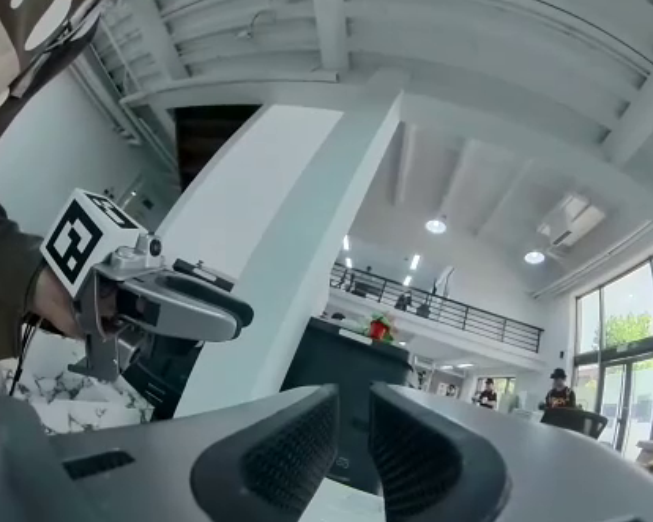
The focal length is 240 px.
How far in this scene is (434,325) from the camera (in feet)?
18.826

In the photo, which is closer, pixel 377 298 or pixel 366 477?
pixel 366 477

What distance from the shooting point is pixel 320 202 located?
82.6 centimetres

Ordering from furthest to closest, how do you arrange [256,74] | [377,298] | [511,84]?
[377,298] > [256,74] > [511,84]

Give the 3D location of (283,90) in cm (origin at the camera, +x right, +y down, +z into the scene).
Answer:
(-32.9, -120.4, 149.9)

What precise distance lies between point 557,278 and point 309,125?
7.249m

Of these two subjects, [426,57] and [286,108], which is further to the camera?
[286,108]

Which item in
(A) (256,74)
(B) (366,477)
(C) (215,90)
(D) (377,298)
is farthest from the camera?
(D) (377,298)

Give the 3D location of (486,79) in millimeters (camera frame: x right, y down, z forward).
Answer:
(926, -1112, 1048)

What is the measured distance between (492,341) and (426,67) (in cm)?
648.1

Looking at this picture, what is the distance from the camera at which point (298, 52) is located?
4.751 feet

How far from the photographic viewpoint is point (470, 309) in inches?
232.47

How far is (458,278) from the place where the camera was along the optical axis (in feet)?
20.640

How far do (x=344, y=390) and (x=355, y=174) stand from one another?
0.810 metres

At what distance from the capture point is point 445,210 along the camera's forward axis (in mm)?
6280

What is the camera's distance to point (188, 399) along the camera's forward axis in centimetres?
60.8

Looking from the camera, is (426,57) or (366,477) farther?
(426,57)

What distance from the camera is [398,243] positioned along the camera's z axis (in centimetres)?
702.6

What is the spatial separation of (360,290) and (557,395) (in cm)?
543.7

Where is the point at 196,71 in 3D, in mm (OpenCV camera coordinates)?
(-1193, -1677, 1708)

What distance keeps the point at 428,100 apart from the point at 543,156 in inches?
31.19

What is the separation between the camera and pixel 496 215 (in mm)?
5407

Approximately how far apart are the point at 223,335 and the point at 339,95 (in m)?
1.652
